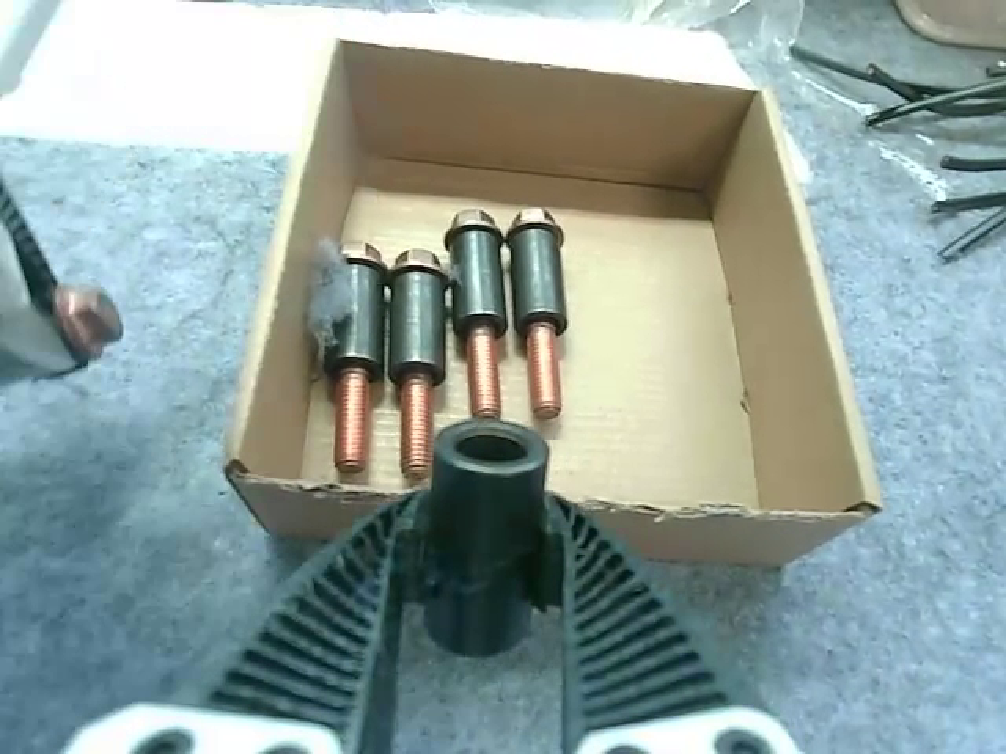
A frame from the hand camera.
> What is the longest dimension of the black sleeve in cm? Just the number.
3.8
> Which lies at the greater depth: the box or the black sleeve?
box
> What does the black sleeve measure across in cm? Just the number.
2.0
